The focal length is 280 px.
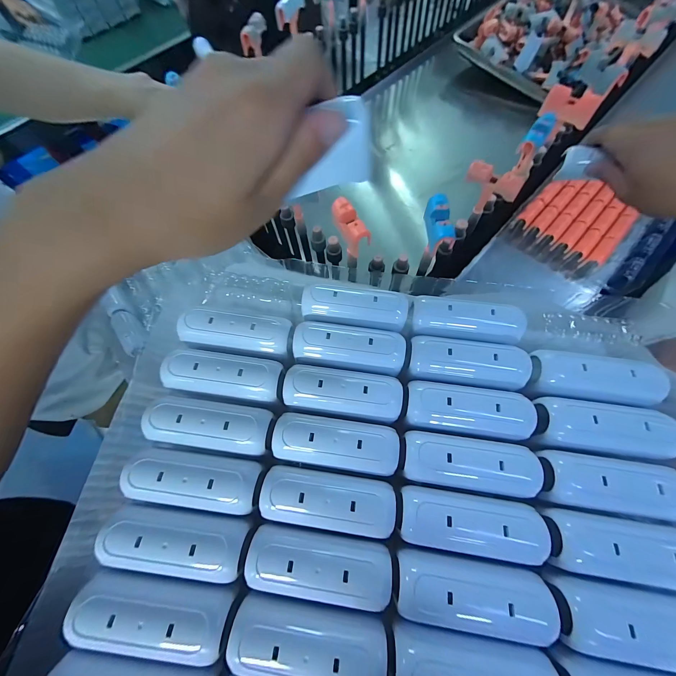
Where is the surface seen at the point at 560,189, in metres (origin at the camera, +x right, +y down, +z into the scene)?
(0.526, -0.351, 0.674)

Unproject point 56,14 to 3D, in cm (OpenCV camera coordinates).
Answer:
(-117.2, -134.6, 118.6)

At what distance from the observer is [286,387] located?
7.22 inches

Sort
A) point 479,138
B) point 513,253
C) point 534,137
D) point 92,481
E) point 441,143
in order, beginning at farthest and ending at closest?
point 441,143 > point 479,138 > point 513,253 > point 534,137 > point 92,481

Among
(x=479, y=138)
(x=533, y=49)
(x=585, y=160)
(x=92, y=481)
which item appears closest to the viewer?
(x=92, y=481)

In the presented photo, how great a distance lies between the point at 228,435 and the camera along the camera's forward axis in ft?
0.55

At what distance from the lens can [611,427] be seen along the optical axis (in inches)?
6.53

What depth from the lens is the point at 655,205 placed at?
0.934ft

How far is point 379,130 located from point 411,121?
25.6 cm

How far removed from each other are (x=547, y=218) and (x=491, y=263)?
0.16 metres

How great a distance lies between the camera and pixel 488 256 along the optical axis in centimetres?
63.2

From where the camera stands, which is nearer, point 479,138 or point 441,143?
point 479,138

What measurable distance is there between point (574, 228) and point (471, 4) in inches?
42.78

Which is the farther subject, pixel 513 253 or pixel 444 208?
pixel 513 253

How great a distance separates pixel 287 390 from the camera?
0.602 ft

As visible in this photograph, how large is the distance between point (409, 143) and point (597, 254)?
3.153ft

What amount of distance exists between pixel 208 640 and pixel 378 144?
4.323ft

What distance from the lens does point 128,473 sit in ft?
0.53

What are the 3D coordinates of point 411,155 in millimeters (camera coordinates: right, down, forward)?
(325, -808, 1262)

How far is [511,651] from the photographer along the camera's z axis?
14.0 centimetres

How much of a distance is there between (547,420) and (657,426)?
0.192 ft

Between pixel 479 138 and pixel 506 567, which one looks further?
pixel 479 138

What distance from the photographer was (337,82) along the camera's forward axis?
83.3 cm
